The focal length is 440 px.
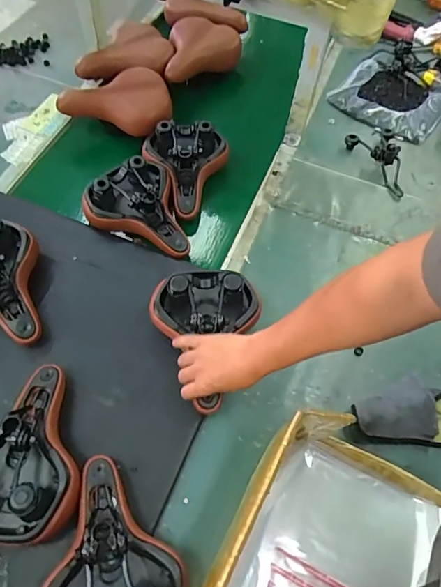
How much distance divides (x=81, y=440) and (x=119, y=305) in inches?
10.01

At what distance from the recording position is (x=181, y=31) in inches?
49.51

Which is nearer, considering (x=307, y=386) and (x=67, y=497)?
(x=67, y=497)

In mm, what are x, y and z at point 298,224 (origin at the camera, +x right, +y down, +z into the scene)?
(168, -150, 945)

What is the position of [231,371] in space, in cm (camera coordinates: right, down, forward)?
(1.5, 11.1, 62.2)

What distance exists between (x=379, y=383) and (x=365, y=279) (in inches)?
15.26

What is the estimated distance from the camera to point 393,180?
99.9 centimetres

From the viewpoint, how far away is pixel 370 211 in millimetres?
972

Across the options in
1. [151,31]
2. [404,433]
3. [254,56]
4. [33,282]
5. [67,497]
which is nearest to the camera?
[67,497]

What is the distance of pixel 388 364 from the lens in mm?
803

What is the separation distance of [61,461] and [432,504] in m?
0.540

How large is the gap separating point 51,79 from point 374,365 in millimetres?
1069

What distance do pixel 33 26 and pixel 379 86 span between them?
40.41 inches

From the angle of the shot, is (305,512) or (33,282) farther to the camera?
(33,282)

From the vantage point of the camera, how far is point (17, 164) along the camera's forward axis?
1.024m

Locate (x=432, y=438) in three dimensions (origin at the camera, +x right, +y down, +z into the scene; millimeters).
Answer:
(348, 238, 721)

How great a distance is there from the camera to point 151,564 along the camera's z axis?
600mm

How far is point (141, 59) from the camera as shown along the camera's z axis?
1.119 m

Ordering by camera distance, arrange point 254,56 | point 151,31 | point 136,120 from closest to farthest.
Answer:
1. point 136,120
2. point 151,31
3. point 254,56

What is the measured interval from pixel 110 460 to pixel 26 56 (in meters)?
1.137

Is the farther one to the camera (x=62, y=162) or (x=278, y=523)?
(x=62, y=162)

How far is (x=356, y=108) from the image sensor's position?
110.4cm

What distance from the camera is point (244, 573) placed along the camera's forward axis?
0.599m
